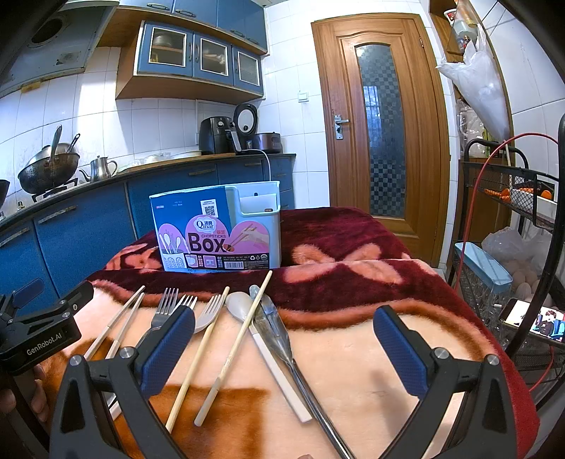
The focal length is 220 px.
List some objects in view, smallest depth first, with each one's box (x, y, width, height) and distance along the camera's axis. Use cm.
- wooden chopstick: [194, 270, 79, 157]; 9.6 cm
- wooden chopstick: [166, 287, 64, 146]; 10.5 cm
- wooden chopstick: [105, 293, 40, 66]; 14.7 cm
- metal tongs: [254, 294, 101, 165]; 18.8 cm
- metal fork: [194, 295, 30, 39]; 19.0 cm
- spoon with white handle: [226, 292, 86, 131]; 20.5 cm
- black air fryer: [198, 117, 43, 38]; 115.6 cm

